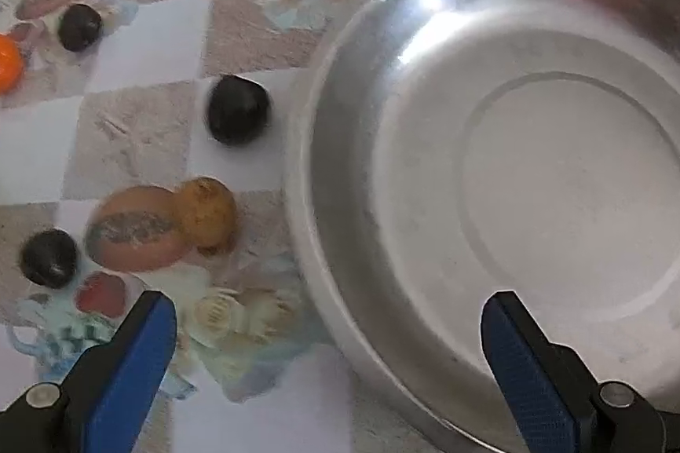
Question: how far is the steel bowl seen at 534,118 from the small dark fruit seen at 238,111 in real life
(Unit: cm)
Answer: 12.8 centimetres

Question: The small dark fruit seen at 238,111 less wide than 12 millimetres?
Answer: nope

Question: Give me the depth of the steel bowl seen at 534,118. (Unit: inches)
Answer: 7.8 inches

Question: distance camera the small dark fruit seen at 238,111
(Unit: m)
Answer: 0.194 metres

